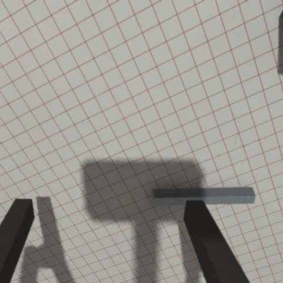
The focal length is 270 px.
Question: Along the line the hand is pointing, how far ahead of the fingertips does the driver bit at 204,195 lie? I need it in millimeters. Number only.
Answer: 14

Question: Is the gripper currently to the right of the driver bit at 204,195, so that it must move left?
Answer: no

